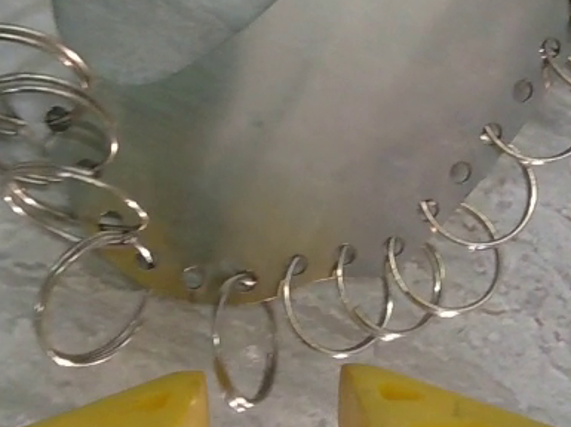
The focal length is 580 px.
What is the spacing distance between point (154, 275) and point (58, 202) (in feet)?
0.070

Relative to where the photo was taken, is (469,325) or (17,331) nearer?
(17,331)

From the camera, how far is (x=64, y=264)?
102 millimetres

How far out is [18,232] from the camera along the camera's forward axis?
0.098 metres

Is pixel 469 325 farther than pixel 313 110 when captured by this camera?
Yes

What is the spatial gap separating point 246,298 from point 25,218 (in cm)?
4.3

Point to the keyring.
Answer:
(298,264)

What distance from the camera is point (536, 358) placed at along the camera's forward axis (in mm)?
134

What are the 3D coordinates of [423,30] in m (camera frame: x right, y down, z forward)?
(0.026, -0.035, 0.108)

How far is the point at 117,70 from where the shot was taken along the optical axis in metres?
0.096

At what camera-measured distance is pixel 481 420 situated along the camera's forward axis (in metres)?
0.074

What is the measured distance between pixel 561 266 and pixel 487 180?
0.094 ft

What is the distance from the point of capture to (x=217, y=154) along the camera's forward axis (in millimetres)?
104

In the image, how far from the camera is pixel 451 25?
10.9cm

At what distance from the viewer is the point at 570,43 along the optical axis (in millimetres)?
116

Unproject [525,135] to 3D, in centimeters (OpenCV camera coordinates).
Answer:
(4.9, -1.6, 11.9)

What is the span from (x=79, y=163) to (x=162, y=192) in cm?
1.5
